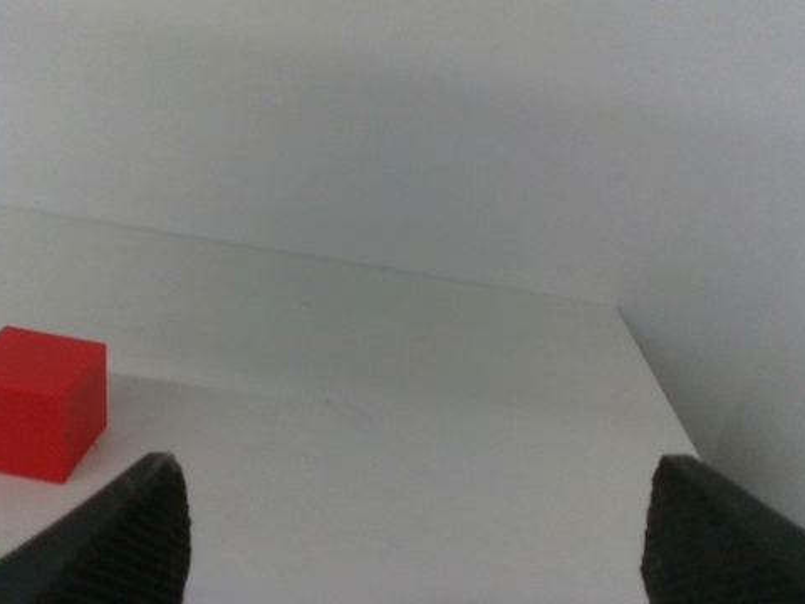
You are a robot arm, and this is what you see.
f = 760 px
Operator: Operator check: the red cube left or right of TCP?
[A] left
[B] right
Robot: A
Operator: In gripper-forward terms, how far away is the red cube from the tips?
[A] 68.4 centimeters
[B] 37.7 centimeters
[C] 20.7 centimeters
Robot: C
